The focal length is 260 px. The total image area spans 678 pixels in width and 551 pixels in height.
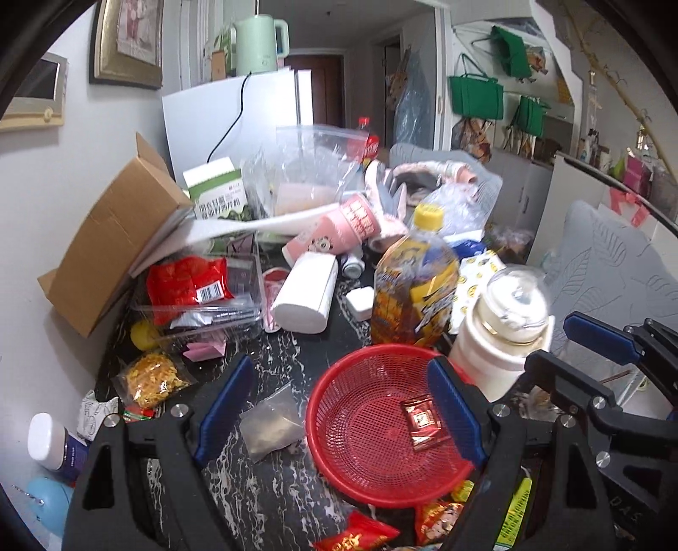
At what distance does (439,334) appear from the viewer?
0.335 meters

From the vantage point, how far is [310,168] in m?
0.484

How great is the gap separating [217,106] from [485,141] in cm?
180.8

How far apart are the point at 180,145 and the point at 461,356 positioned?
3.064 feet

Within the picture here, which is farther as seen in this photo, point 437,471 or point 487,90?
point 487,90

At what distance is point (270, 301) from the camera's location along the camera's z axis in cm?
42.4

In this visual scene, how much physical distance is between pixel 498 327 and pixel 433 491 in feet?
0.516

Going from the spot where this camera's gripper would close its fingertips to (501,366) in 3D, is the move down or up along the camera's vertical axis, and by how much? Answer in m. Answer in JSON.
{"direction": "down", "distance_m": 0.037}

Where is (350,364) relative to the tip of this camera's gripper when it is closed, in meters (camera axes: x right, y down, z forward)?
(0.014, 0.050, 0.146)

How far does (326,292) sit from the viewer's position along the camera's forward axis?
380 millimetres

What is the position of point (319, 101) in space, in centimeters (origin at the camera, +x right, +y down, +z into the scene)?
(-25.5, -255.9, 292.3)

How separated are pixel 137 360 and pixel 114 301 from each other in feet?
0.320

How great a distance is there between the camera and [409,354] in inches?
11.25

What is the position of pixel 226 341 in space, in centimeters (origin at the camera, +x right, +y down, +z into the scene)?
(-16.9, 8.3, 36.3)

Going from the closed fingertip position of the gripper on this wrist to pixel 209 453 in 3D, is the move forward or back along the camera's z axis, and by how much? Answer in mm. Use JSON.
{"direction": "back", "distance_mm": 71}

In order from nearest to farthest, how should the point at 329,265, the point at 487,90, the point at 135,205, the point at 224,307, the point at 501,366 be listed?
the point at 501,366
the point at 135,205
the point at 224,307
the point at 329,265
the point at 487,90

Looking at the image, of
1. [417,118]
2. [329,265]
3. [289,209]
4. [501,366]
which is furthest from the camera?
[417,118]

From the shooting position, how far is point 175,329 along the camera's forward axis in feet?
1.091

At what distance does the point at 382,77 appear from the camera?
7.181 feet

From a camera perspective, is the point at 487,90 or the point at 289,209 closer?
the point at 289,209

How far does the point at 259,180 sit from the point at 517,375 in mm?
586

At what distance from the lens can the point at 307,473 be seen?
0.223 m

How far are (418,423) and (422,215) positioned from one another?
224 mm

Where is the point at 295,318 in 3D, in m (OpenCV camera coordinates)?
(-0.059, 0.045, 0.362)

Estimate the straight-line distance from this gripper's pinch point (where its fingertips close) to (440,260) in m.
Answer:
0.171

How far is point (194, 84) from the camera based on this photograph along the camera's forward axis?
912 millimetres

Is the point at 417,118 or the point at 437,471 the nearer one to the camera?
the point at 437,471
